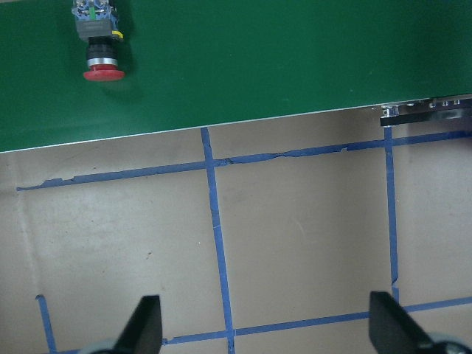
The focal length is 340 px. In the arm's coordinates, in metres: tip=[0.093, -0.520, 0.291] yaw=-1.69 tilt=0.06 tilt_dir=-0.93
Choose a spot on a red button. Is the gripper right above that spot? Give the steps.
Red button: pixel (103, 70)
Spot straight below the gripper: (238, 204)
Offset right in the picture ~ -0.133 m
Offset up in the picture ~ 0.153 m
Picture right, in the arm's axes = (cos(yaw), sin(yaw)) = (cos(-1.69), sin(-1.69)) = (-0.119, -0.993)
Picture up, in the arm's axes = (-sin(yaw), cos(yaw)) = (0.993, -0.119)
Move = offset right * picture right + offset up * picture up = -0.133 * (-0.119, -0.993) + 0.153 * (0.993, -0.119) = (0.168, 0.114) m
Target = tip + move = (0.093, -0.520) + (0.168, 0.114) = (0.261, -0.406) m
Distance to move = sqrt(0.168**2 + 0.114**2) = 0.203 m
Lined up (within 0.02 m)? 0.203 >= 0.02, so no
